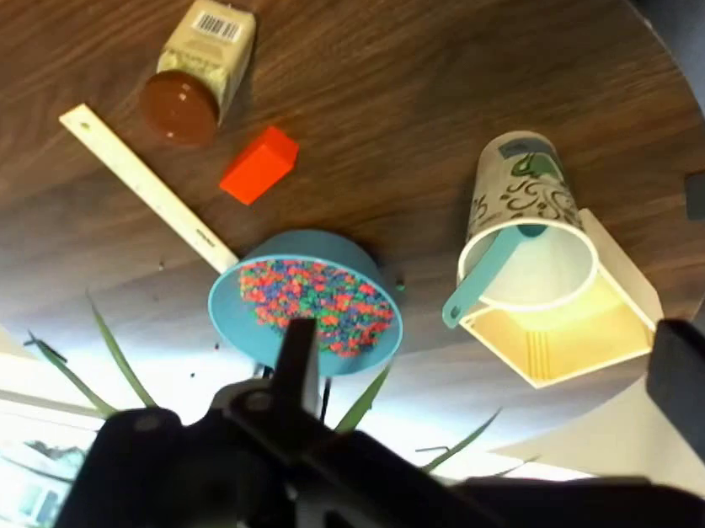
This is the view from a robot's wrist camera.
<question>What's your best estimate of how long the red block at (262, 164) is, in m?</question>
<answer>My estimate is 0.065 m.</answer>
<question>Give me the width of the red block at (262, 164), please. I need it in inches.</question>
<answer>Probably around 1.3 in.</answer>
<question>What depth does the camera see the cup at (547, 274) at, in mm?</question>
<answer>The depth is 439 mm.</answer>
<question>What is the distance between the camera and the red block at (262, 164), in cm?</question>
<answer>About 47.1 cm.</answer>
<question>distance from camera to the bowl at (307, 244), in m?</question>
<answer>Somewhere near 0.517 m.</answer>
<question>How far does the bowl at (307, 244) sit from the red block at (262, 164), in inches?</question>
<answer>approx 3.2 in</answer>
